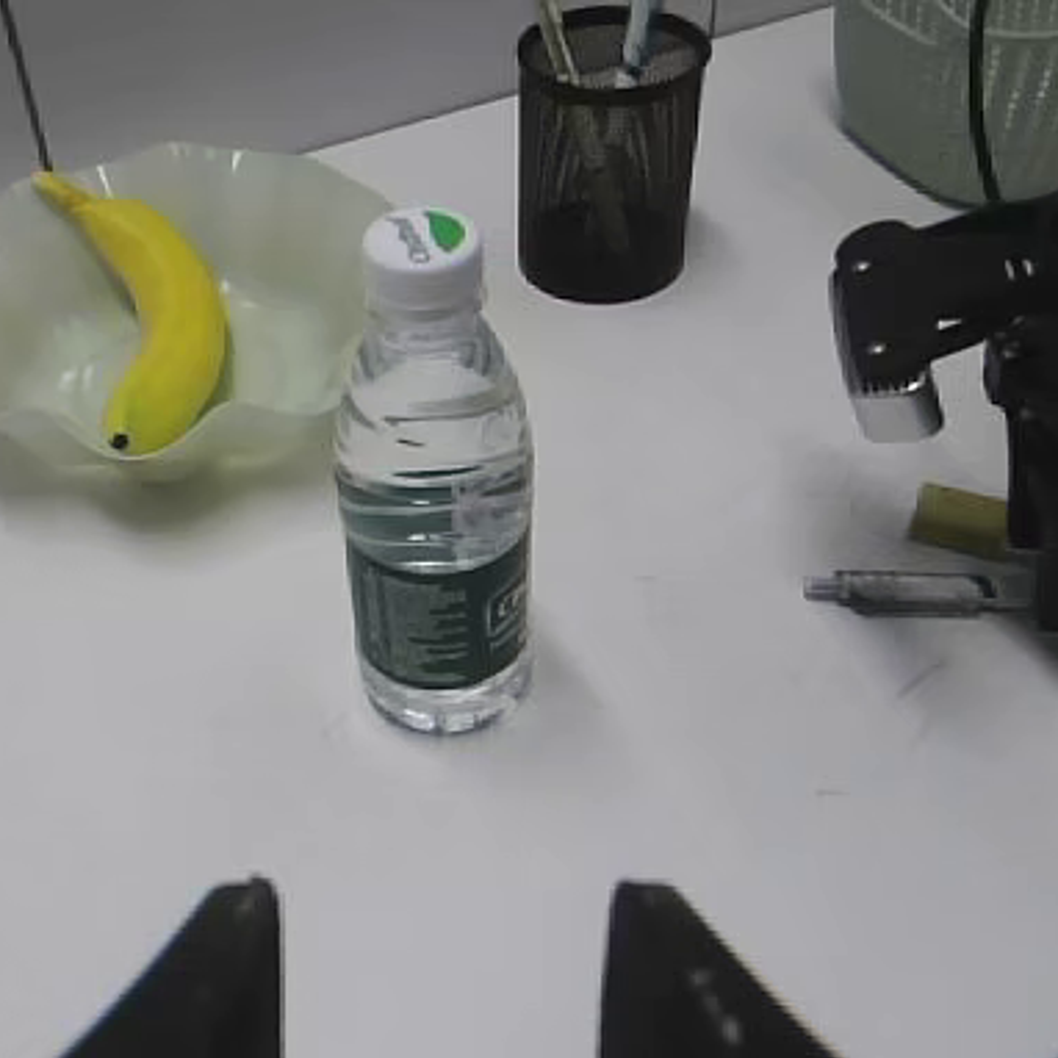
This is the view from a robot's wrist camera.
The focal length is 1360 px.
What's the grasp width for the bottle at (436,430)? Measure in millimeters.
approx. 55 millimeters

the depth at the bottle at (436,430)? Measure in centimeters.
approx. 36.8 centimeters

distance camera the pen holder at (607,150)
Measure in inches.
approx. 22.5 inches

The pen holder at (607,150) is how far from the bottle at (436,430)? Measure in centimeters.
approx. 26.1 centimeters

